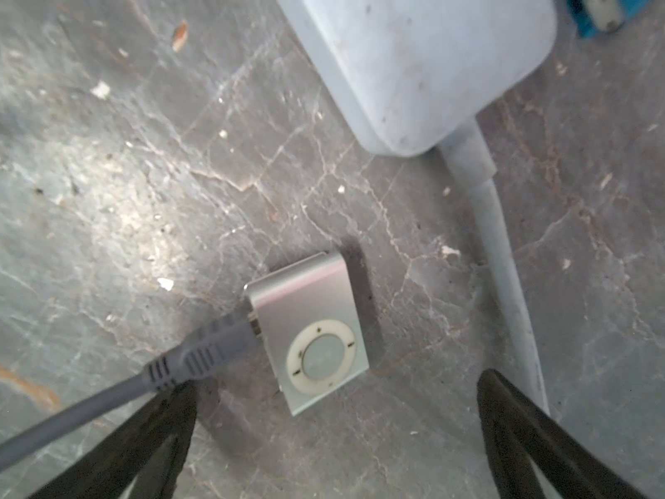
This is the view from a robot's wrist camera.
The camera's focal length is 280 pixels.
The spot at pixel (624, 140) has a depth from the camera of 96 millimetres.
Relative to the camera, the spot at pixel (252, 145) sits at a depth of 81 millimetres.
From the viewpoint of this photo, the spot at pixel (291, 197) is 86 millimetres away.
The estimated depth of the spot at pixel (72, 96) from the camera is 72 millimetres.
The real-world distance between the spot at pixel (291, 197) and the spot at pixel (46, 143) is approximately 67 millimetres.
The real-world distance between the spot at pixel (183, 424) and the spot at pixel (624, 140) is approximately 172 millimetres.
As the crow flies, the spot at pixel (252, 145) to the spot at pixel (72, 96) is 48 millimetres.
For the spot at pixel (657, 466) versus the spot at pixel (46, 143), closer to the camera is the spot at pixel (46, 143).
